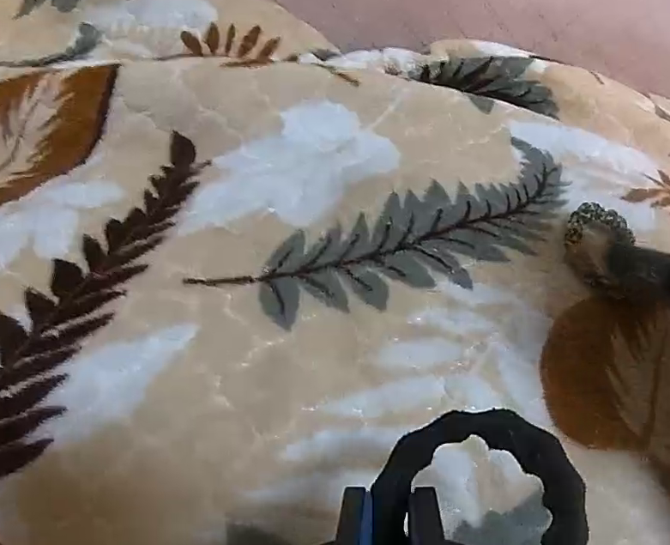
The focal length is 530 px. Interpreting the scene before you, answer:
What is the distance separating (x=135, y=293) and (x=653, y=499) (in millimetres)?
227

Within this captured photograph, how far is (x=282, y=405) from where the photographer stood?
7.17 inches

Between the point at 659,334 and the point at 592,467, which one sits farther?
the point at 659,334

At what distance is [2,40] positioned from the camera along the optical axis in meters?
0.363

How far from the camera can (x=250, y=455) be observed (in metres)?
0.167

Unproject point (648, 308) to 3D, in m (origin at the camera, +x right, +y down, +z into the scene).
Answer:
(0.164, 0.013, 0.243)

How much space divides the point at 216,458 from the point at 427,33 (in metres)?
0.379

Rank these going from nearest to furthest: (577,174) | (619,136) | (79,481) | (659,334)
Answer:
(79,481) < (659,334) < (577,174) < (619,136)

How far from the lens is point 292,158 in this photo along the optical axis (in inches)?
11.40

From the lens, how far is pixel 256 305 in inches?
8.47

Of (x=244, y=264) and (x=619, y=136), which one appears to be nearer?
(x=244, y=264)

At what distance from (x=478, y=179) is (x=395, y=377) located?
0.147 metres

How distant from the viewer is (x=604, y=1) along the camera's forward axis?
0.400m

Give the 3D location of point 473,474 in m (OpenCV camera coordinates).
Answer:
(0.047, 0.068, 0.165)

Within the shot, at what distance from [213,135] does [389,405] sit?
0.629 ft

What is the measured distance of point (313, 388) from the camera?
18.9 centimetres

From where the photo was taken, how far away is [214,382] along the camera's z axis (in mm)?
187

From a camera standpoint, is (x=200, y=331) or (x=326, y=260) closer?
(x=200, y=331)

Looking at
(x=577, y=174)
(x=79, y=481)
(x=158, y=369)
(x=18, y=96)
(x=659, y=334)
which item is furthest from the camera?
(x=577, y=174)

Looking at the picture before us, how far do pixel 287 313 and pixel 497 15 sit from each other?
345 millimetres

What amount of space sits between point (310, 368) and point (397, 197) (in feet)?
0.375

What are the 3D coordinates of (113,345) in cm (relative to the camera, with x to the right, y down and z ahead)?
(-8.8, 2.6, 19.5)

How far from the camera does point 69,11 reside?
36.4 cm
